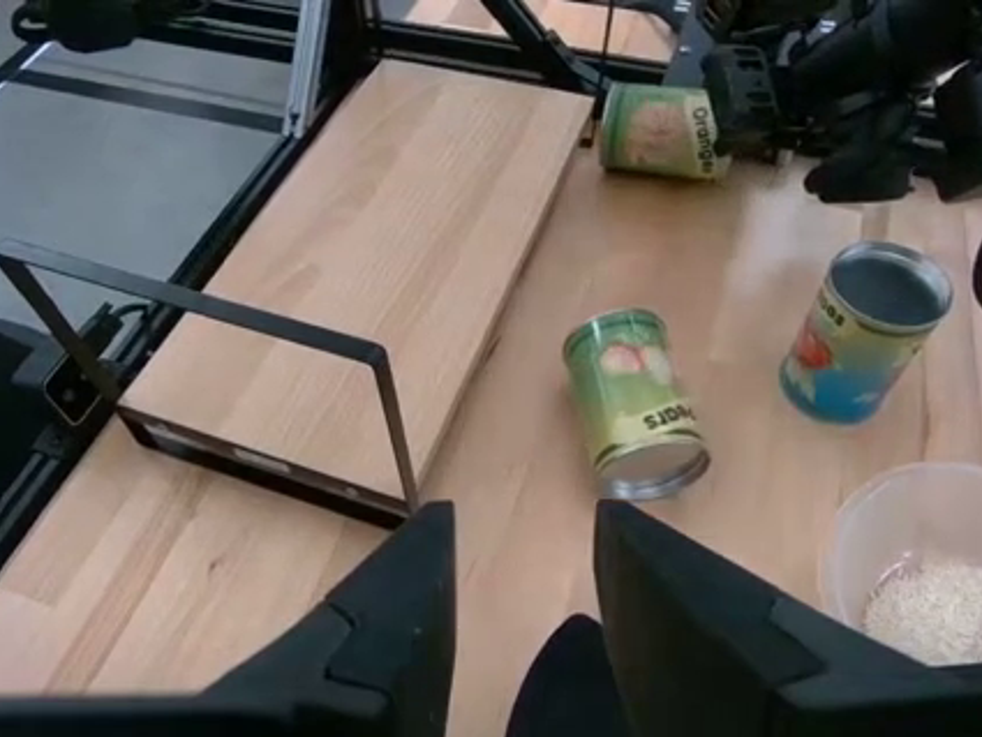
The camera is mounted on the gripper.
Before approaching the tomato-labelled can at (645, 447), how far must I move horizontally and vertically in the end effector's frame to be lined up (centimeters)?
right 9.0cm, then down 10.5cm
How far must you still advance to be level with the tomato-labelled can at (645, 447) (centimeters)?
28.4cm
